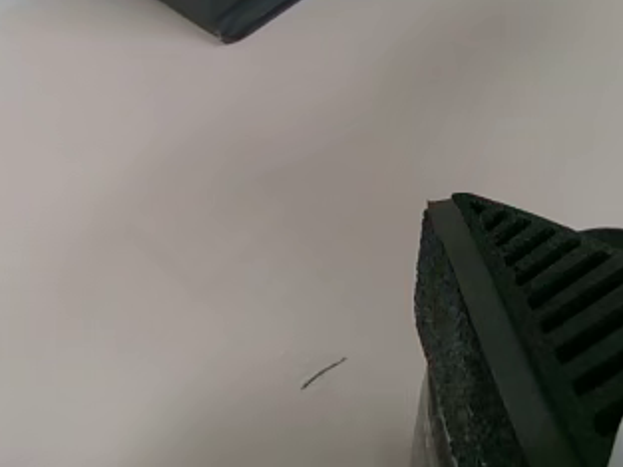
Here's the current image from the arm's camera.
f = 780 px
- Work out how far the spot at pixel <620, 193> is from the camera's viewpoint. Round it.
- 39 centimeters.
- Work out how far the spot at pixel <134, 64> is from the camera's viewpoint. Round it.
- 45 centimeters.
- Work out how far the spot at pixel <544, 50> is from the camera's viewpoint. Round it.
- 45 centimeters.
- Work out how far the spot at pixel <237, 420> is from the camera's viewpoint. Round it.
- 32 centimeters.
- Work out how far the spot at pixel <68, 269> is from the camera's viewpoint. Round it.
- 36 centimeters.
